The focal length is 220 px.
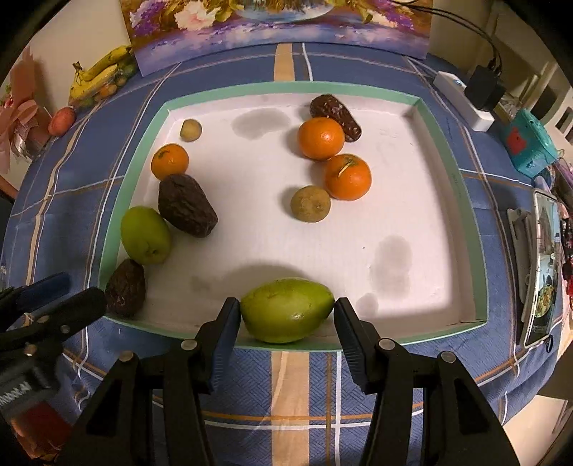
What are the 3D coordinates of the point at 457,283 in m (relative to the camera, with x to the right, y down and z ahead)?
(0.138, 0.030, 0.135)

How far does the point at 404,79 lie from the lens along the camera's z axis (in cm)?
22.0

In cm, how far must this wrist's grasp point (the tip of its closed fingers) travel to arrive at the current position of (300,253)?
3.9

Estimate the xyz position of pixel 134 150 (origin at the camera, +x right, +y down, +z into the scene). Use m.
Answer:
(-0.184, -0.117, 0.202)

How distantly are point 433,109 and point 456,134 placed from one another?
0.152 ft

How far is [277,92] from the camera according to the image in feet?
0.610

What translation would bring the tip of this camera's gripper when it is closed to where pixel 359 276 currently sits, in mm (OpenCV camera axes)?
(49, -15, 14)

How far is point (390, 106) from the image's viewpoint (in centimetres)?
18.4

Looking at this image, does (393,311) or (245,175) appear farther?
(245,175)

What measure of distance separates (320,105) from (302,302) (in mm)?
163

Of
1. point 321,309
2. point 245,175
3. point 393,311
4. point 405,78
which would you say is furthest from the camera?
point 405,78

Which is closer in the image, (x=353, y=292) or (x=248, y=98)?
(x=353, y=292)

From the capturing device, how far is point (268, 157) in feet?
0.582

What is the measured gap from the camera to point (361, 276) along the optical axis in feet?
0.470

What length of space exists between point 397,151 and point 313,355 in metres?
0.188

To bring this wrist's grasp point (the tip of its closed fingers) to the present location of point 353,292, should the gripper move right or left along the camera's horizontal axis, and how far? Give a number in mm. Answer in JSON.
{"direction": "right", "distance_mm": 44}

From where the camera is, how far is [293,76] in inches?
8.33

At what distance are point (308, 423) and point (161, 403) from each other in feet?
0.368

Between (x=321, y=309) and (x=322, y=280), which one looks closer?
(x=321, y=309)

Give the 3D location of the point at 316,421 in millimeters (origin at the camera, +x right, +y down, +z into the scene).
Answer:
(21, 119, 113)

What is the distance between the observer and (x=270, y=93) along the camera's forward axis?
18.6cm

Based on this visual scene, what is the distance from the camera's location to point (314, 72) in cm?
21.4

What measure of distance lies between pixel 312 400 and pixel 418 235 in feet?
0.472

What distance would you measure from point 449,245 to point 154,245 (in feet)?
0.743

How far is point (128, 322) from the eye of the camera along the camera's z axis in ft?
0.388

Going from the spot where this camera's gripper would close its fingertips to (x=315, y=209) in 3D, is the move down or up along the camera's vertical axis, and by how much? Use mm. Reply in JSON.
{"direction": "up", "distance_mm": 60}

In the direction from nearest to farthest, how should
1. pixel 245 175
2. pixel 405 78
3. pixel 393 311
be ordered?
pixel 393 311 → pixel 245 175 → pixel 405 78
